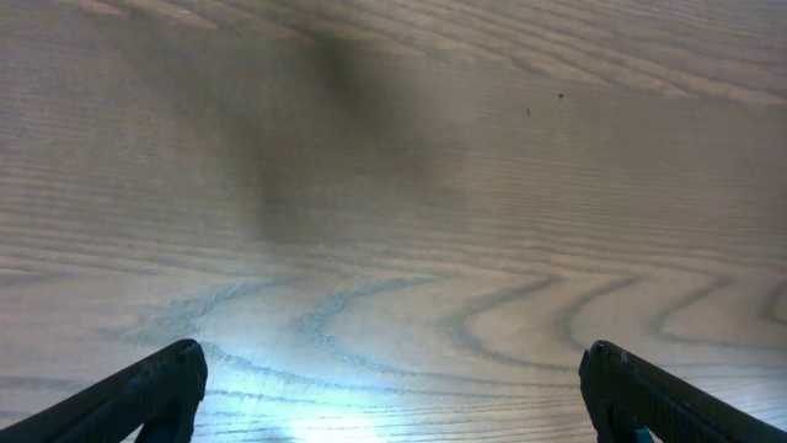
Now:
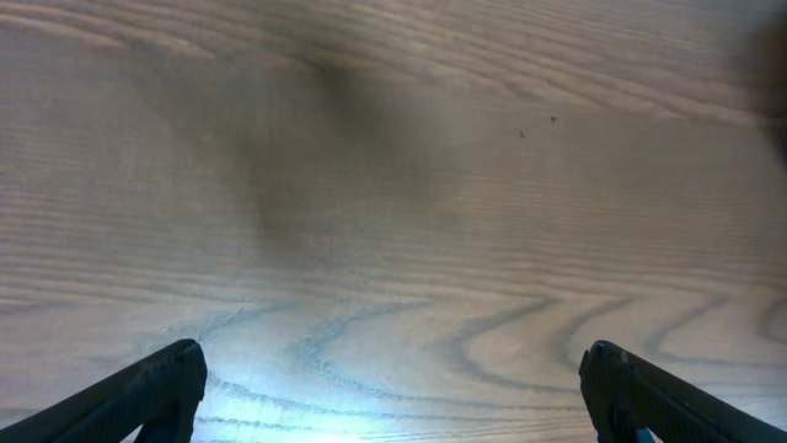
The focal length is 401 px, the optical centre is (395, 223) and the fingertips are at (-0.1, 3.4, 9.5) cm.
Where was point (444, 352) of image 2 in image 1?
[448, 329]
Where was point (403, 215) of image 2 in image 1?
[408, 191]
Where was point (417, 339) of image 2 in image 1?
[421, 315]
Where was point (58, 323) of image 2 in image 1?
[61, 294]
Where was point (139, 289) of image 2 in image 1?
[142, 261]
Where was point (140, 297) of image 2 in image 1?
[144, 269]
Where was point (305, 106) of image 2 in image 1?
[308, 79]
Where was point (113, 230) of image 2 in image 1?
[116, 202]
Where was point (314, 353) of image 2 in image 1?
[317, 328]
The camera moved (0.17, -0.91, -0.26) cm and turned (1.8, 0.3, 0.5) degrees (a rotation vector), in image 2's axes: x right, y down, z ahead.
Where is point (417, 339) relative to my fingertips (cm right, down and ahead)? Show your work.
Same point in image 1: (421, 315)
Lens distortion: small
Without the rotation = (421, 315) rotated by (-1.8, -0.3, -0.5) degrees = (420, 328)
Disparity in y = 328 - 339 = -11 px
Pixels from centre = 328 - 223 = 105 px
Depth = (focal length * move down - pixels from centre * move ahead) / disparity = (401 * (-0.91) - 105 * (-0.26)) / (-11) = (-364.91 - (-27.3)) / (-11) = -337.61 / (-11) = 30.7 cm
Right of the camera = (x - centre x) * depth / focal length = (417 - 395) * 30.7 / 401 = 1.7 cm
Down from the camera = (y - centre y) * depth / focal length = (339 - 223) * 30.7 / 401 = 8.9 cm
From the fingertips = (right, down, depth) - fingertips = (1.7, 8.9, 30.7) - (-0.1, 3.4, 9.5) = (1.8, 5.5, 21.2) cm
Is that point where the fingertips would close? no
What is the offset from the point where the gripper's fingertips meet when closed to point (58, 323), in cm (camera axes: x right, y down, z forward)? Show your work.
Same point in image 1: (61, 294)
Lens distortion: small
Without the rotation = (61, 294) rotated by (-1.8, -0.3, -0.5) degrees = (56, 310)
Disparity in y = 310 - 323 = -13 px
Pixels from centre = 310 - 223 = 87 px
Depth = (focal length * move down - pixels from centre * move ahead) / disparity = (401 * (-0.91) - 87 * (-0.26)) / (-13) = (-364.91 - (-22.62)) / (-13) = -342.29 / (-13) = 26.3 cm
Right of the camera ~ -22.5 cm
Down from the camera ~ 6.7 cm
From the fingertips = (right, down, depth) - fingertips = (-22.5, 6.7, 26.3) - (-0.1, 3.4, 9.5) = (-22.4, 3.3, 16.8) cm
Is that point where the fingertips would close? no
